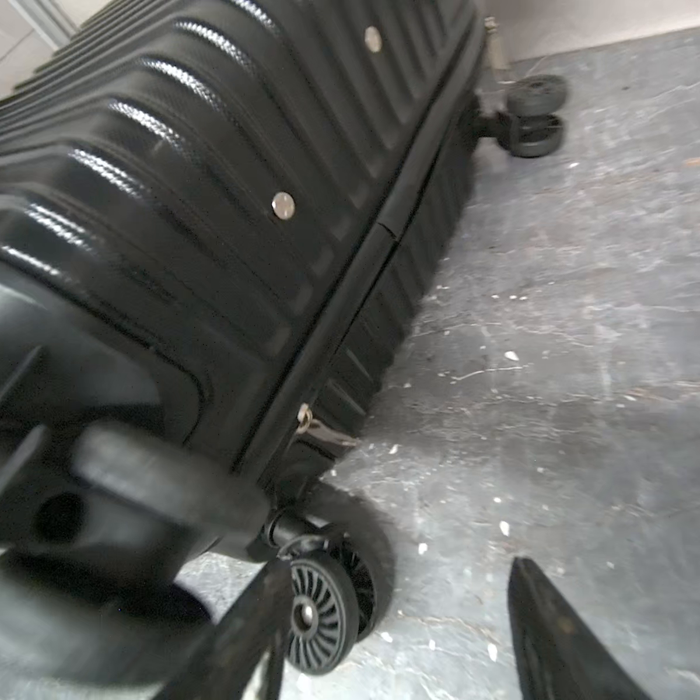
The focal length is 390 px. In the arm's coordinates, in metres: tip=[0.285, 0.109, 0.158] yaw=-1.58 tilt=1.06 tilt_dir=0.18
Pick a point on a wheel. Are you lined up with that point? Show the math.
Wheel: at (320, 612)
Spot straight below the gripper: (496, 600)
Gap right in the picture: about -0.083 m
Gap up in the picture: about -0.006 m
Picture right, in the arm's axes = (cos(yaw), sin(yaw)) = (cos(-1.58), sin(-1.58)) = (-0.009, -1.000)
Picture up, in the arm's axes = (-sin(yaw), cos(yaw)) = (1.000, -0.009)
Move = gap right * picture right + gap up * picture up = -0.083 * (-0.009, -1.000) + (-0.006) * (1.000, -0.009) = (-0.005, 0.083) m
Target = tip + move = (0.285, 0.109) + (-0.005, 0.083) = (0.280, 0.192) m
Distance to move = sqrt((-0.005)^2 + 0.083^2) = 0.083 m
Lined up (within 0.02 m)? 0.083 >= 0.02, so no
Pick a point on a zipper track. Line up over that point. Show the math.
Zipper track: at (349, 291)
Spot straight below the gripper: (496, 600)
Gap right in the picture: about -0.050 m
Gap up in the picture: about 0.132 m
Picture right, in the arm's axes = (cos(yaw), sin(yaw)) = (cos(-1.58), sin(-1.58)) = (-0.009, -1.000)
Picture up, in the arm's axes = (-sin(yaw), cos(yaw)) = (1.000, -0.009)
Move = gap right * picture right + gap up * picture up = -0.050 * (-0.009, -1.000) + 0.132 * (1.000, -0.009) = (0.132, 0.049) m
Target = tip + move = (0.285, 0.109) + (0.132, 0.049) = (0.417, 0.158) m
Distance to move = sqrt(0.132^2 + 0.049^2) = 0.141 m
Lined up already (within 0.02 m)? 0.141 >= 0.02, so no
